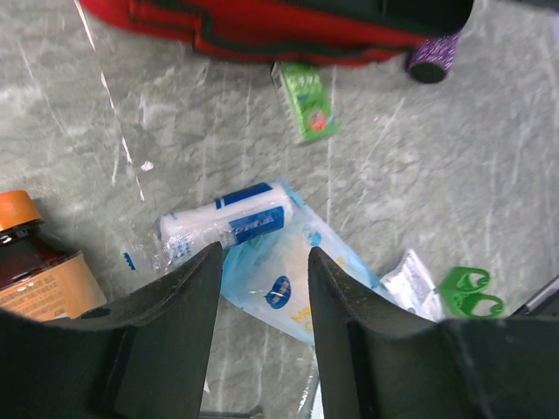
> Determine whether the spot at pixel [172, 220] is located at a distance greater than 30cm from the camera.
no
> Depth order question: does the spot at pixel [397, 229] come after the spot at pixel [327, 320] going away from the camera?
yes
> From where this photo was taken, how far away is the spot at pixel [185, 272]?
roughly 10.6cm
